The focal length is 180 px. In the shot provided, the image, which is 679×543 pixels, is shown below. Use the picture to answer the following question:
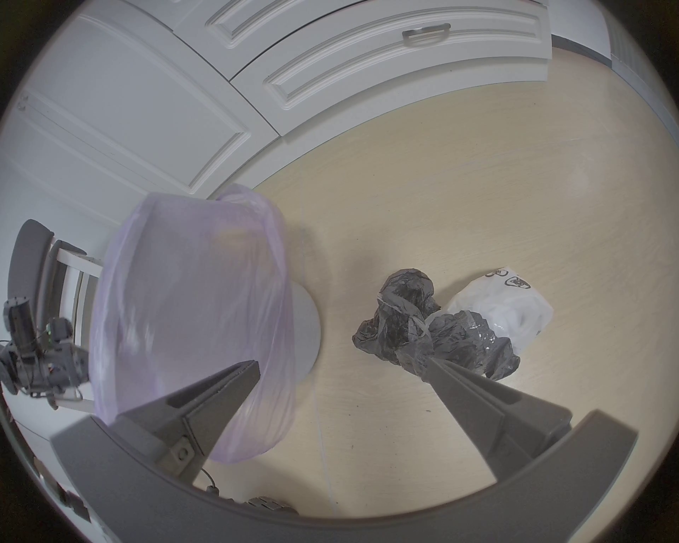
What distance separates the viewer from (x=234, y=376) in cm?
6.8

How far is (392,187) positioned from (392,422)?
345 millimetres

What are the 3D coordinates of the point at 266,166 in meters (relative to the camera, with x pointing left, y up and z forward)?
(0.210, 0.304, 0.466)

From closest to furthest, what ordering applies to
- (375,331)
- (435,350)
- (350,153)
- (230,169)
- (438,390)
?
(438,390) → (435,350) → (375,331) → (350,153) → (230,169)

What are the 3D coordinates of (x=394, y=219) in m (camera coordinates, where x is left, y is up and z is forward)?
(-0.085, 0.080, 0.268)

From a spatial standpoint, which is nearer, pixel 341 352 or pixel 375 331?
pixel 375 331

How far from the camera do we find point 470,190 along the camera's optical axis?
0.221 m

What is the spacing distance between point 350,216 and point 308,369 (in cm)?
25.6

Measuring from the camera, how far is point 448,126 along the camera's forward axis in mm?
269

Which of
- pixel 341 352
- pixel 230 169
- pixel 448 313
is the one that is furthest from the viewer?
pixel 230 169

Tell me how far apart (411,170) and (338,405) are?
387 millimetres

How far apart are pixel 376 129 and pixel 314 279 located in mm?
370

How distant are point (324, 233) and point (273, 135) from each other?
0.307 m

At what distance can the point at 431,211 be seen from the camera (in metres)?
0.243

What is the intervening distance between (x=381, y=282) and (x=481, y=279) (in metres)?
0.126

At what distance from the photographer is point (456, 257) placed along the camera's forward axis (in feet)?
0.688

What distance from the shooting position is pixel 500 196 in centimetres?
19.7

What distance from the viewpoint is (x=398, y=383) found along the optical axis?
19.7cm

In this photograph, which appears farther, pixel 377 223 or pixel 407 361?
pixel 377 223

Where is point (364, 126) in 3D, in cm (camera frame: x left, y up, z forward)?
(-6.3, 35.8, 37.7)

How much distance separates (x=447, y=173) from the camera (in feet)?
0.805

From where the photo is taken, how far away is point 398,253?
25.0 centimetres

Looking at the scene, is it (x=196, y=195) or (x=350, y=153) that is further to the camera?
(x=196, y=195)
